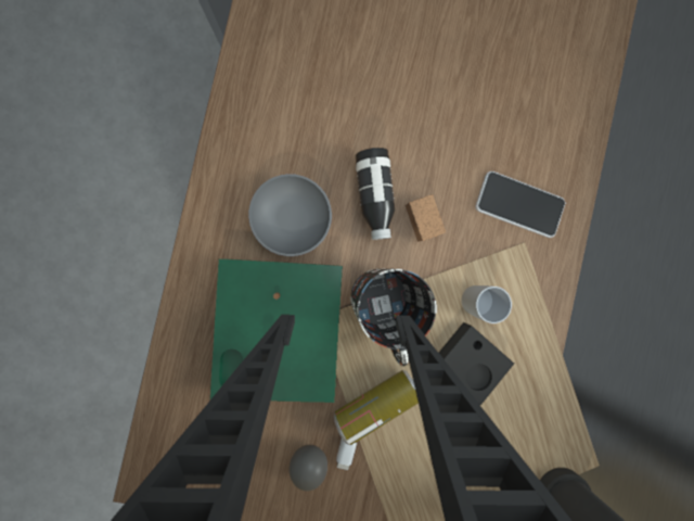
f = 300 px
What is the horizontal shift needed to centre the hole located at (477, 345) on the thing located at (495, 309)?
2.7 in

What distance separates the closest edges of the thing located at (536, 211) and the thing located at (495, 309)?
4.7 in

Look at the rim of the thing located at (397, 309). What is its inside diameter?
3.8 in

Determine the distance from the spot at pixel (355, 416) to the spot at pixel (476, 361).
8.3 in

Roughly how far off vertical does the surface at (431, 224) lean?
90°

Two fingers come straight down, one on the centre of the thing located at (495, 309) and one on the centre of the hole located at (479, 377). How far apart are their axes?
4.7 in

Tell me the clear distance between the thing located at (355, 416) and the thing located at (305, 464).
1.6 in

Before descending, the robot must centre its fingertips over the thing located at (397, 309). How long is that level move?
3.3 in

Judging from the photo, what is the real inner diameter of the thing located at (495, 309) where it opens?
2.1 in

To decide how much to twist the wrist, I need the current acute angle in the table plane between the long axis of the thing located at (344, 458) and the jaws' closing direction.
76°

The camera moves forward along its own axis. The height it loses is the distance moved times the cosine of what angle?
4°

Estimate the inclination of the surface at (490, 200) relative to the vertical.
90°

